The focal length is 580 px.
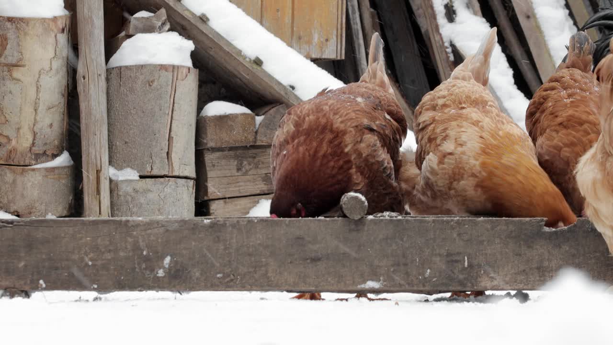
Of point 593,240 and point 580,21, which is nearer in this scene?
point 593,240

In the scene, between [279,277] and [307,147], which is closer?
[279,277]

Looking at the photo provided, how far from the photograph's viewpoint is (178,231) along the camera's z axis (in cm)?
142

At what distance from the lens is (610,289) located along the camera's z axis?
150 centimetres

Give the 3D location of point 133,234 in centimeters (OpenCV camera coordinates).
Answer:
(-42, 15, 142)

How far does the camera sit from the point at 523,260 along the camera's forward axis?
1479 mm

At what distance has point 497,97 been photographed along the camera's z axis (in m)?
4.12

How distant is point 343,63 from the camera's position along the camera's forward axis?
4.84m

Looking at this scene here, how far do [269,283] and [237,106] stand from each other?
2.08m

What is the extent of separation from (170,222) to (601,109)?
108 centimetres

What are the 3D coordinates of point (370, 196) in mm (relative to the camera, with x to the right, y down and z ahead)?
(247, 93, 2238)

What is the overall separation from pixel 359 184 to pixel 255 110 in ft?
4.77

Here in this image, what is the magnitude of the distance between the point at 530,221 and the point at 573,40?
1512 millimetres

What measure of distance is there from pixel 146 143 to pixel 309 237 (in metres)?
1.83

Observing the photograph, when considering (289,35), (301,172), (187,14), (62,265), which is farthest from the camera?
(289,35)

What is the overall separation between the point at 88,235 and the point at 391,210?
50.1 inches

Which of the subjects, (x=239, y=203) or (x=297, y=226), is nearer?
(x=297, y=226)

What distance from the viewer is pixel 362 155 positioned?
2.21m

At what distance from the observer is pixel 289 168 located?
7.13ft

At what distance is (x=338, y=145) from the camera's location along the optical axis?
2.21m

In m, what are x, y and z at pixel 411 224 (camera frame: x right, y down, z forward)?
(0.26, 0.13, 1.46)

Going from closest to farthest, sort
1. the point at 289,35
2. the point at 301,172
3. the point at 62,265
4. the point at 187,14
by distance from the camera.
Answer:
the point at 62,265
the point at 301,172
the point at 187,14
the point at 289,35

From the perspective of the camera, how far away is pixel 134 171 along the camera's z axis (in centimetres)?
302
